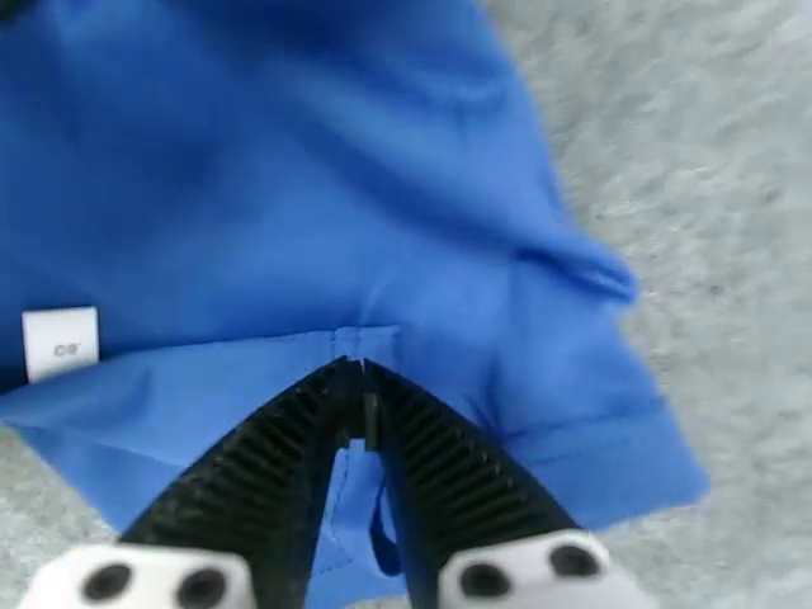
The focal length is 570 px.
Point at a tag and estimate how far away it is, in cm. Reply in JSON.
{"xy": [60, 341], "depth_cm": 15.0}
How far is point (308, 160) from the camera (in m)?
0.136
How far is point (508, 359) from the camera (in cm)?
15.3
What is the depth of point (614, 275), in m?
0.148
